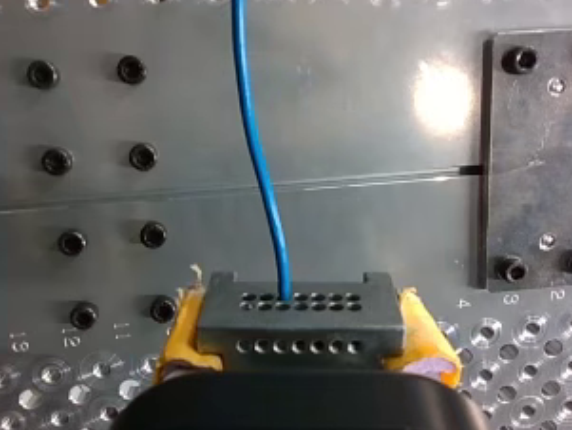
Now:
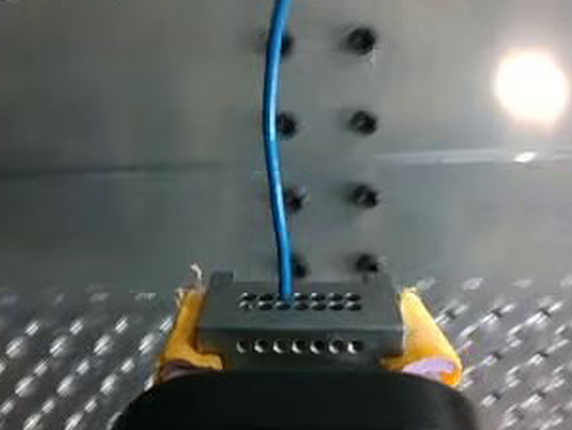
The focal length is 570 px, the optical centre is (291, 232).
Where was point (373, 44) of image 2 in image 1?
[140, 78]
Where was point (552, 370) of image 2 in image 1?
hidden
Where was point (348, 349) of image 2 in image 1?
moved
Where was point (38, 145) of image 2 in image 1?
out of view
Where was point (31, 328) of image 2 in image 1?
out of view
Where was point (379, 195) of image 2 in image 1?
[166, 233]
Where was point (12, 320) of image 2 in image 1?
out of view
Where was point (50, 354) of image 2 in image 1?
out of view
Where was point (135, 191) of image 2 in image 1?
out of view
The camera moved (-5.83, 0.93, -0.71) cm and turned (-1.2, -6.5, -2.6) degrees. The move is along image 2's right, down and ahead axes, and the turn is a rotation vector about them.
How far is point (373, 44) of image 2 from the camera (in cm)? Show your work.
Match in image 1: (140, 78)
Lens distortion: small
With the camera's turn undone = (140, 78) rotated by (1.2, 6.5, 2.6) degrees = (214, 64)
Disparity in x = 214 - 373 = -159 px
Pixels from centre = 214 - 291 = -77 px
Depth = (focal length · move right - pixels from centre · move ahead) / disparity = (570 · (-5.83) - (-77) · (-0.71)) / (-159) = (-3323.1 - 54.67) / (-159) = -3377.77 / (-159) = 21.2 cm
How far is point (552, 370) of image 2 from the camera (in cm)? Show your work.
Match in image 1: hidden, so can't triangulate
Depth ≈ 25.1 cm
